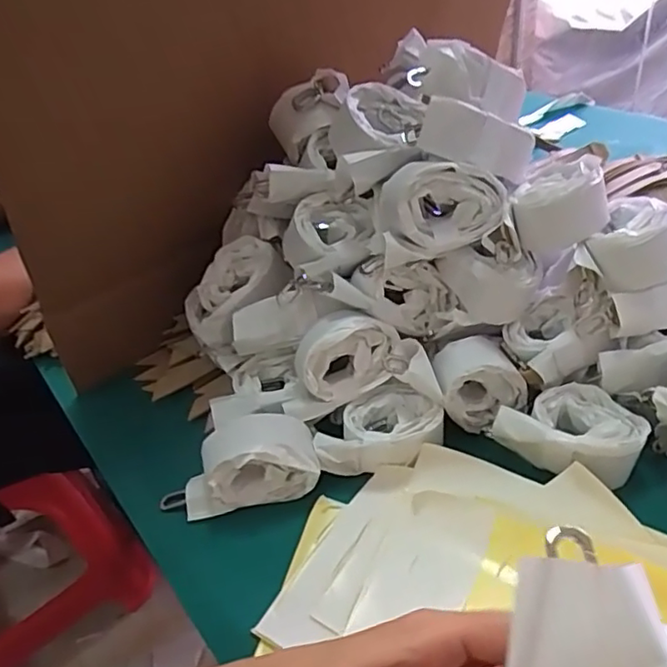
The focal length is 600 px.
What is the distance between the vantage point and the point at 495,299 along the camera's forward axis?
52.0cm

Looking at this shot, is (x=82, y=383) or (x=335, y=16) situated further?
(x=335, y=16)

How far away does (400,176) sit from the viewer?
514 millimetres

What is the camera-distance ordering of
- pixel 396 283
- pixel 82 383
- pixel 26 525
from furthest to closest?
pixel 26 525 → pixel 82 383 → pixel 396 283

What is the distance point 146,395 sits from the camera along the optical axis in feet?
2.17

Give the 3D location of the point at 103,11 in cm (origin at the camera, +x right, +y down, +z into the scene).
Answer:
(-13.1, -18.5, 36.9)

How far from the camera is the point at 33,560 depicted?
1.43m

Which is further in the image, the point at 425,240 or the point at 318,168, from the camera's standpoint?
the point at 318,168

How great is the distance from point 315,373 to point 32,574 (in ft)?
3.96

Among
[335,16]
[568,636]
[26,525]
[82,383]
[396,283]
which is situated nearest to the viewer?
[568,636]

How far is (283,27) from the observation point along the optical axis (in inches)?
42.03

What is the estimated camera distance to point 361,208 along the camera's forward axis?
59.1 cm

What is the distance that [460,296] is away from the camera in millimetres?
546

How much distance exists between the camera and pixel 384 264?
0.51 metres

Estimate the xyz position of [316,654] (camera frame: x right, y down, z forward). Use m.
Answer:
(-0.007, 0.131, 0.238)

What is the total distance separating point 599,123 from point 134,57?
3.724 feet

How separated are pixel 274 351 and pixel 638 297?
1.104 ft

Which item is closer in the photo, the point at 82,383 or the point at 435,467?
the point at 435,467

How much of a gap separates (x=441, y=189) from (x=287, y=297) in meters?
0.17

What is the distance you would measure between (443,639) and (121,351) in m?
0.56

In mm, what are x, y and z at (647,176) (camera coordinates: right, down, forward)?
(465, -231, 861)

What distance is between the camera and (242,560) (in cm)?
48.9

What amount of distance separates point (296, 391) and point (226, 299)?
0.12m
